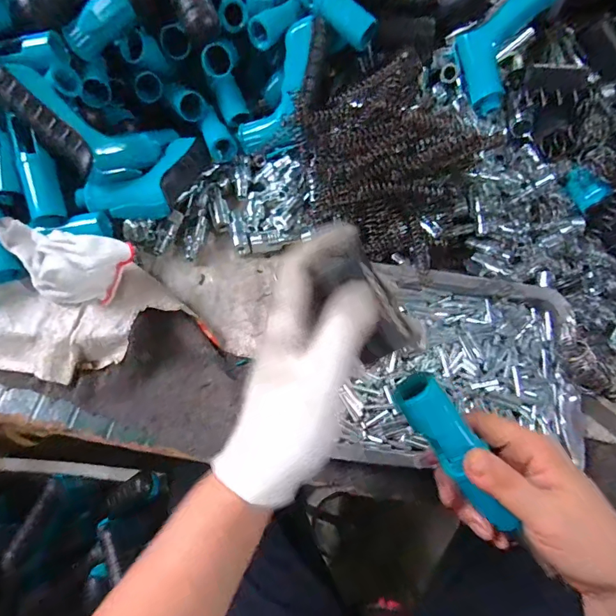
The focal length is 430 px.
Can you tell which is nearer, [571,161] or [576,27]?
[571,161]

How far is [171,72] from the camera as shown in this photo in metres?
0.47

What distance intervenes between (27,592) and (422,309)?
56.9cm

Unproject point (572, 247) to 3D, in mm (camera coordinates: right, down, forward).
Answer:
(265, -59, 440)

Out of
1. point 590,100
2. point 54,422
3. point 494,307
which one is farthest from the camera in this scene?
point 590,100

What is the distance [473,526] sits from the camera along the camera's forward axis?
28.1 centimetres

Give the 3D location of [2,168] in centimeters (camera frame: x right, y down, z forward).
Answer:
(-28.8, -13.1, 40.6)

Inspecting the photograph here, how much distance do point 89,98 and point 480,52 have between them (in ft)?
1.34

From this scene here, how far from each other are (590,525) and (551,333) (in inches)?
8.00

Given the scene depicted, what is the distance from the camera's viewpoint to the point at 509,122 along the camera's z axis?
0.49 m

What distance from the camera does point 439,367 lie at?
1.295 feet

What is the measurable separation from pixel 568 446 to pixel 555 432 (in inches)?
0.54

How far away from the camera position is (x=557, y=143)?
45.2 cm

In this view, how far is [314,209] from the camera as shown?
1.526 feet

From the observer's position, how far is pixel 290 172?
0.47 meters

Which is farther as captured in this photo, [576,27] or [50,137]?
[576,27]

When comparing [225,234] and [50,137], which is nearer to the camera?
[50,137]

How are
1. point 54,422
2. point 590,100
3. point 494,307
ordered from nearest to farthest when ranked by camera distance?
point 54,422, point 494,307, point 590,100

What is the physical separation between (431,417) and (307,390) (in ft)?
0.30

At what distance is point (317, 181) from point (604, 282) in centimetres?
30.7

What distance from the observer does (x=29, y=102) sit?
1.213 feet

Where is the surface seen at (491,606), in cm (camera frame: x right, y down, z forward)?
(20.9, 33.9, 47.2)

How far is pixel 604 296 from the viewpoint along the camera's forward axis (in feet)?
1.44
